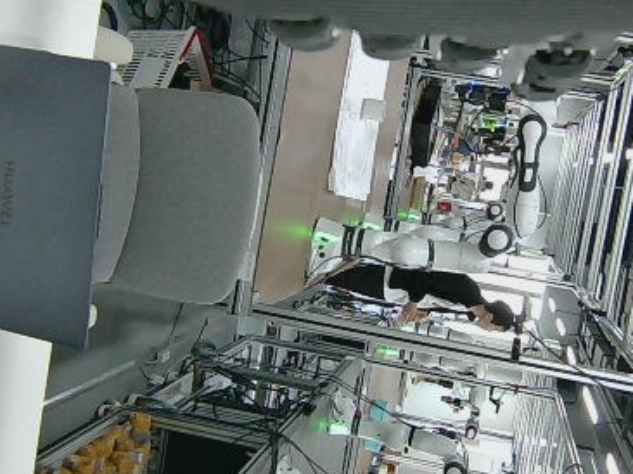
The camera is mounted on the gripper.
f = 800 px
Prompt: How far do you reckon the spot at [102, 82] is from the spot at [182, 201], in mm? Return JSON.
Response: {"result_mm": 390}

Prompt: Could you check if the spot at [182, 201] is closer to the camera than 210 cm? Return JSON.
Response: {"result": true}

